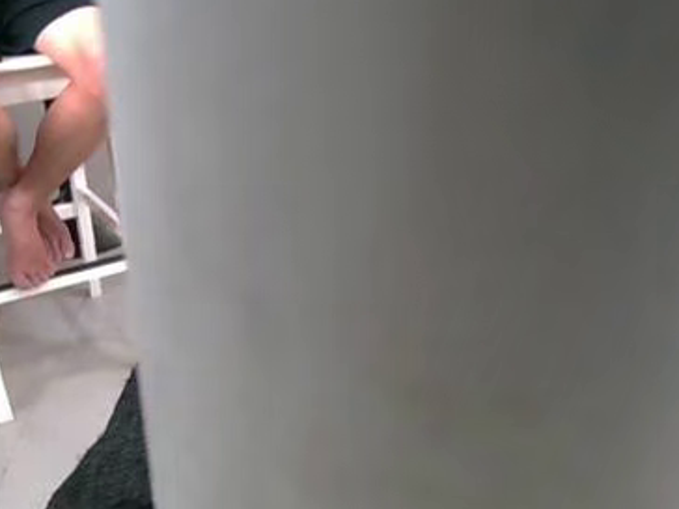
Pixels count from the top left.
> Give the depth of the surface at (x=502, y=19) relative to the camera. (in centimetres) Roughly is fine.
~4 centimetres.
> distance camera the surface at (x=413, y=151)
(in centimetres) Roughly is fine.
~4 centimetres.
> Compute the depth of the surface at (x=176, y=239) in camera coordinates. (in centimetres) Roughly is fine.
~5 centimetres.
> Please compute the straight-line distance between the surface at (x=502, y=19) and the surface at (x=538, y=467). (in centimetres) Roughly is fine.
~3 centimetres.
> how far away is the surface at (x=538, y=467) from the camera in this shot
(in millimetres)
~49 millimetres.
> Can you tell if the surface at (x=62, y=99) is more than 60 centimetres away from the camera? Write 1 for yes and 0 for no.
1
